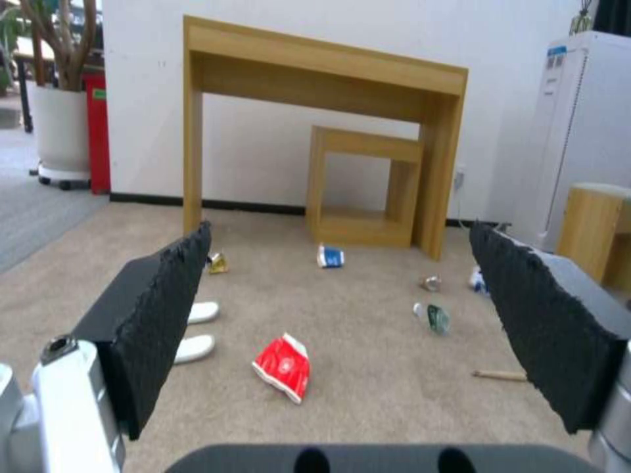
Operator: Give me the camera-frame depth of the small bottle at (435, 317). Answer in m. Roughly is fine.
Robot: approximately 1.1 m
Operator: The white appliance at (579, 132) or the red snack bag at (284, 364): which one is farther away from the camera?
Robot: the white appliance
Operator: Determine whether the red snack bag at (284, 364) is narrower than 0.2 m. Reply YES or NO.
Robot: YES
